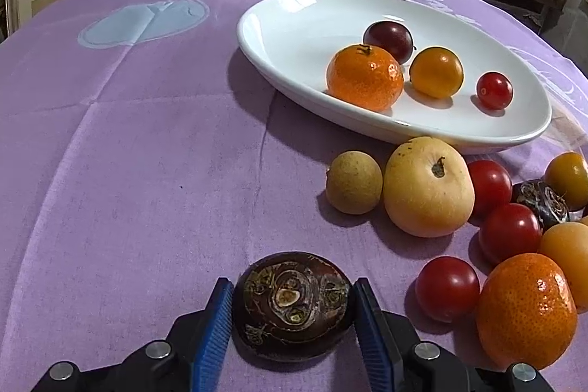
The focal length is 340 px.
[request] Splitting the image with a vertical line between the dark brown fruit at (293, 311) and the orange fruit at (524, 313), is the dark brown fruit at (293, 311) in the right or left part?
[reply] left
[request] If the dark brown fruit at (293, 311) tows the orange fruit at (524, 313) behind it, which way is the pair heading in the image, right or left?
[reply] left
